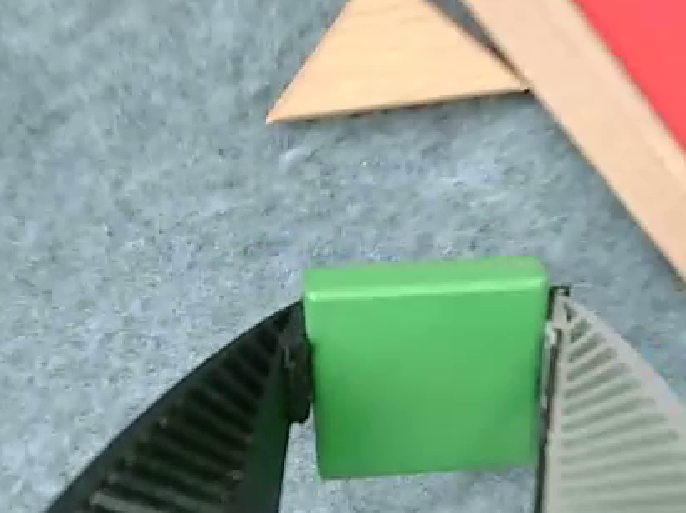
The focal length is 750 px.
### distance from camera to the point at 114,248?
Its depth is about 6.5 inches.

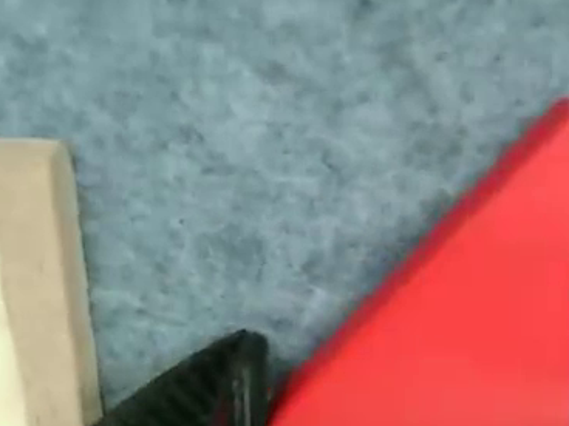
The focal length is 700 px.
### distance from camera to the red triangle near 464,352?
Its depth is about 4.2 inches.

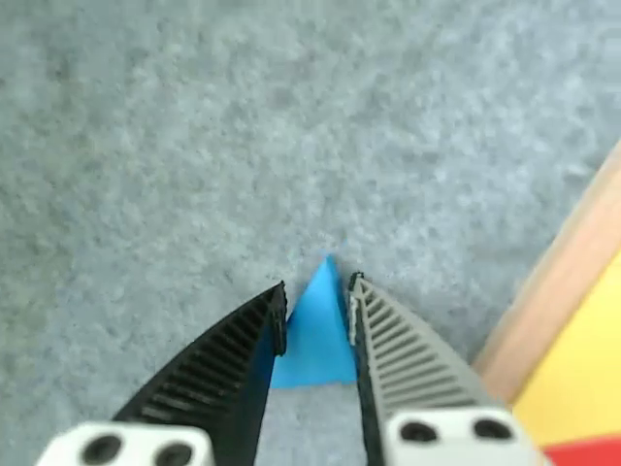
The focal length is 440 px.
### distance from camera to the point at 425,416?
Its depth is about 2.9 inches.

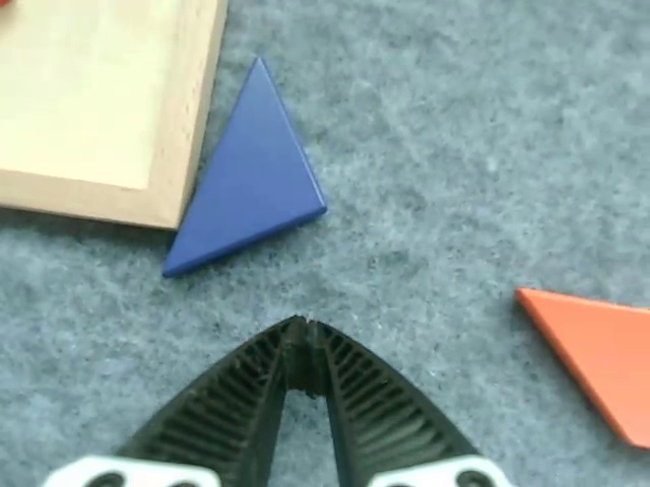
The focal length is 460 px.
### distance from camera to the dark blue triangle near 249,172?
Its depth is about 4.9 inches.

